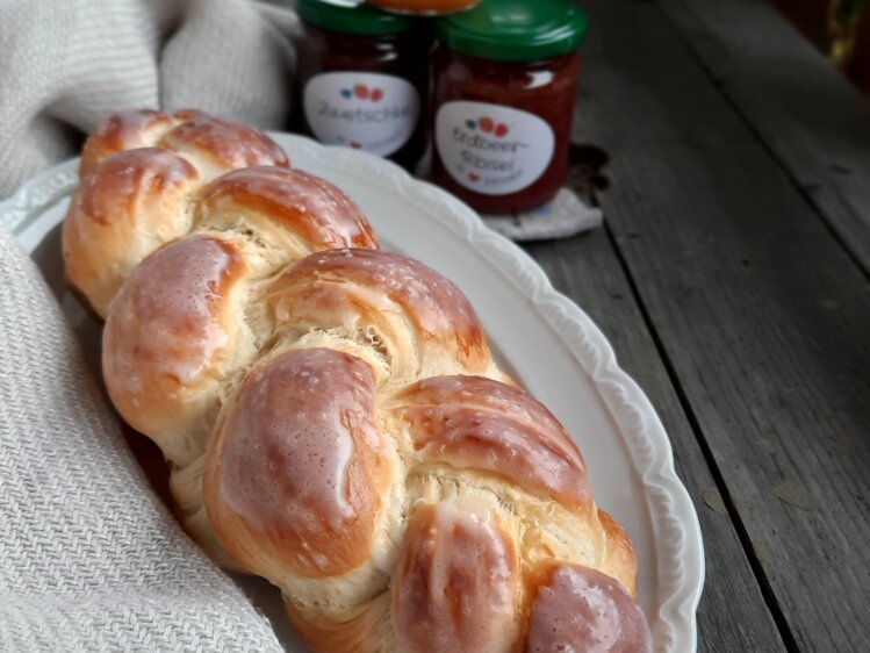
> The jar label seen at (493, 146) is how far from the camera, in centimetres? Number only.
68.3
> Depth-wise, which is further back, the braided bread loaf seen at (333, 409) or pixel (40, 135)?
pixel (40, 135)
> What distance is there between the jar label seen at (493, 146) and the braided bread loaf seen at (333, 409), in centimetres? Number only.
27.9
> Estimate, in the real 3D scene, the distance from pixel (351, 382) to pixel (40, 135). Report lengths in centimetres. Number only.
29.4
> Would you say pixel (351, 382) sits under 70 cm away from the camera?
Yes
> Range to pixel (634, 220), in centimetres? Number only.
74.4
